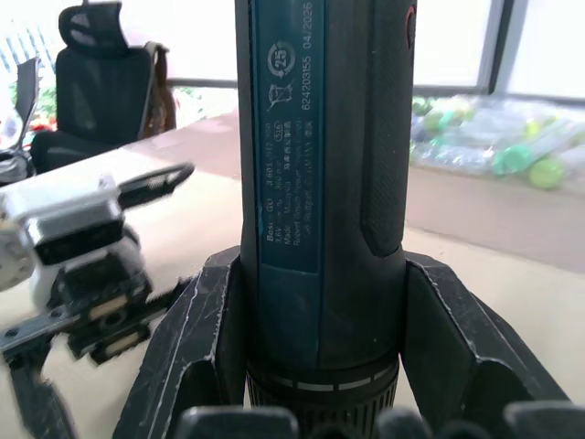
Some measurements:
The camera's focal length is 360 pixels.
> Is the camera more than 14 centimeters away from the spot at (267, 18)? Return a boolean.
False
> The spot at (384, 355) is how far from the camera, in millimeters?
The spot at (384, 355) sits about 77 millimeters away.
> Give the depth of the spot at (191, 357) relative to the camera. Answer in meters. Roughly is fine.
Depth: 0.06 meters.
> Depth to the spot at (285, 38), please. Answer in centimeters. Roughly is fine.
Approximately 6 centimeters.
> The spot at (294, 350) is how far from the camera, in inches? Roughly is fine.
About 3 inches.
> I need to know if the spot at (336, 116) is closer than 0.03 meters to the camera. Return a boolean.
False
